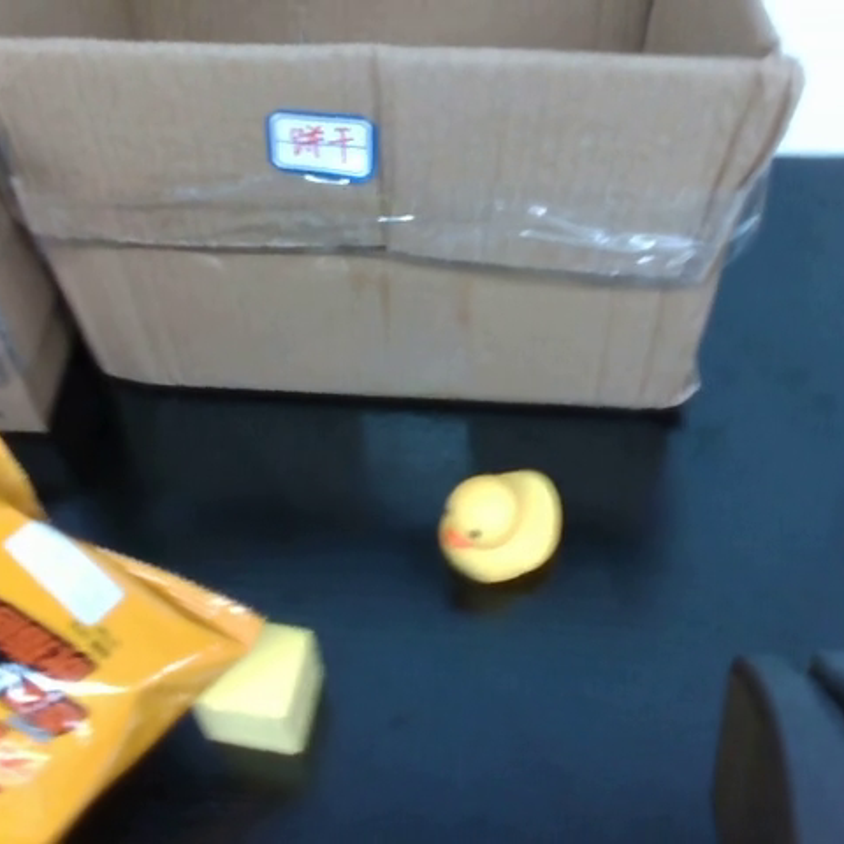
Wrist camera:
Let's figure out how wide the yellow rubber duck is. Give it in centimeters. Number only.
5.1

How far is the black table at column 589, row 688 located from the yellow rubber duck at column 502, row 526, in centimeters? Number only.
7.0

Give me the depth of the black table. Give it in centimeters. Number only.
41.1

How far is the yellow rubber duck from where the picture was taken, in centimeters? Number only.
42.1

